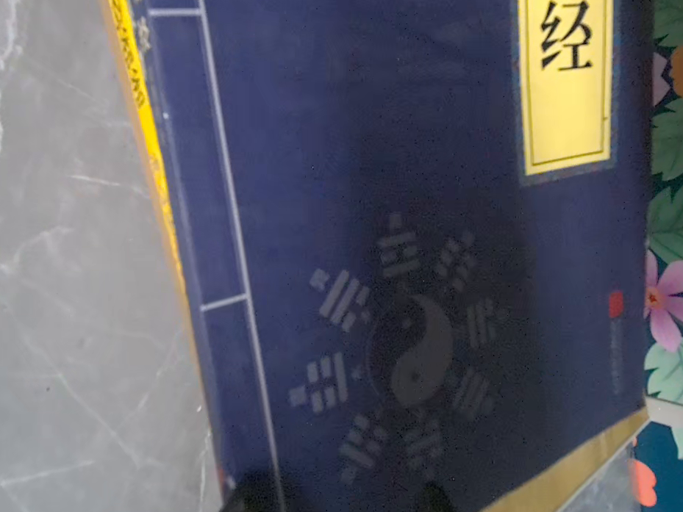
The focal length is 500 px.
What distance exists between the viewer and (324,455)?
0.114 m

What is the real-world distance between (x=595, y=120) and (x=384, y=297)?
0.078 m

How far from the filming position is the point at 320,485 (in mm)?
114

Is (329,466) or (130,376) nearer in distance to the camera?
(329,466)

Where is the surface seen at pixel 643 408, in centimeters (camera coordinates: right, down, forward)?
(10.1, 4.7, 17.1)

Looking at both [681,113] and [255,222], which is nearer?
[255,222]

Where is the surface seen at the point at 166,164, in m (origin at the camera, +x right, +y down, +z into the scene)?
(-0.032, -0.016, 0.091)

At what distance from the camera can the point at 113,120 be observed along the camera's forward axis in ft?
0.462

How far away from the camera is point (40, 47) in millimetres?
129

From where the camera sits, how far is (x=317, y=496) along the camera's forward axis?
11.3 cm

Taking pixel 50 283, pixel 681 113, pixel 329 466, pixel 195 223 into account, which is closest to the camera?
pixel 195 223

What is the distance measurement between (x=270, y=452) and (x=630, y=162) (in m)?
0.127

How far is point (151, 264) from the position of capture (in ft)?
0.492

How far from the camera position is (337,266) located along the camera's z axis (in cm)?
11.0

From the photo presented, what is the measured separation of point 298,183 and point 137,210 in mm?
68

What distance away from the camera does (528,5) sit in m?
0.121

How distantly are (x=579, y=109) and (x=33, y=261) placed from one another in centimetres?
15.4

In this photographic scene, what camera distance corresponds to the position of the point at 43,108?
0.131 m

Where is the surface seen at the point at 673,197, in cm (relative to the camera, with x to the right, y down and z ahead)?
(19.0, -3.2, 28.5)

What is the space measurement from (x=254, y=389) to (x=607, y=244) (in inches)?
4.41

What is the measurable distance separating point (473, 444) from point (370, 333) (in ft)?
0.154

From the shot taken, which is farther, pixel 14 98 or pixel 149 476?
pixel 149 476

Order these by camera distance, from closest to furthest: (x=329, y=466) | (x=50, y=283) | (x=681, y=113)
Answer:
(x=329, y=466)
(x=50, y=283)
(x=681, y=113)
